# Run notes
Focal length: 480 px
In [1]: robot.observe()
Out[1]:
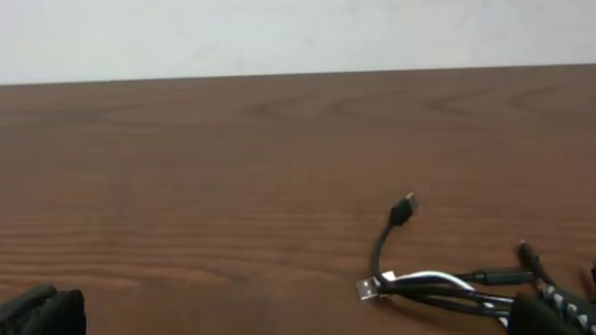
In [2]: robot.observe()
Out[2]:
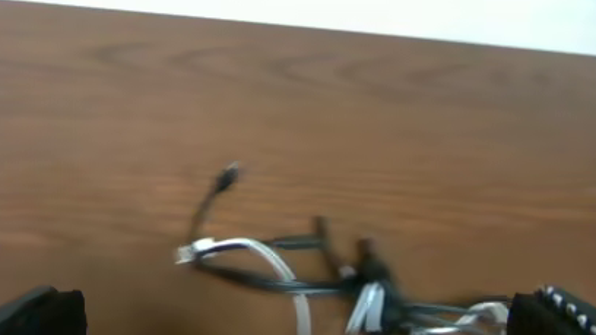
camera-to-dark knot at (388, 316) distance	311 millimeters
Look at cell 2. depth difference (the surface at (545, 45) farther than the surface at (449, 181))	276 millimeters
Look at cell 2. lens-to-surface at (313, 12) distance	636 millimeters
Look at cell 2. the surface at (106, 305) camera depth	328 millimeters
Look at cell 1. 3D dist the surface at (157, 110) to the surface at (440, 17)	355 millimeters
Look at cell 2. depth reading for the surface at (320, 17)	644 millimeters
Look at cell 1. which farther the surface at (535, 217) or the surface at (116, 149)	the surface at (116, 149)
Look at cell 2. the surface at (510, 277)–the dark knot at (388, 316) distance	172 millimeters
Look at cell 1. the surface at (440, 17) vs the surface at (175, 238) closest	the surface at (175, 238)
